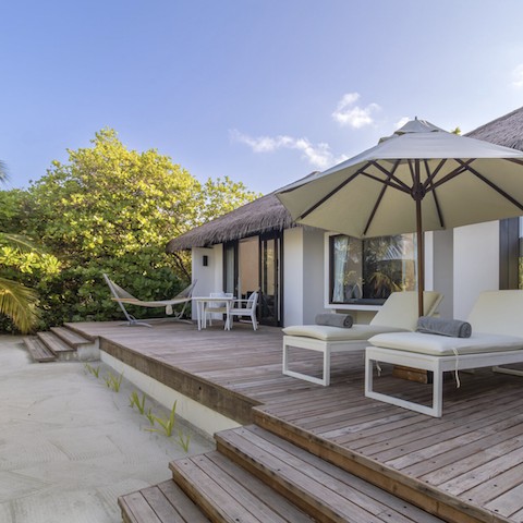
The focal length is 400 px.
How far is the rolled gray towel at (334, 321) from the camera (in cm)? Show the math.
Edges: (314, 318), (353, 321)
Physical size ~ 32.7 cm
Size in pixels = sqrt((353 - 314)**2 + (321 - 318)**2) = 39 px
Distance from the camera = focal length * physical size / size in pixels = 400 * 32.7 / 39 = 335.4 cm
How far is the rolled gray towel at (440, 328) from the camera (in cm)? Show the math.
Edges: (416, 323), (471, 331)
Physical size ~ 38.6 cm
Size in pixels = sqrt((471 - 416)**2 + (331 - 323)**2) = 56 px
Distance from the camera = focal length * physical size / size in pixels = 400 * 38.6 / 56 = 275.7 cm
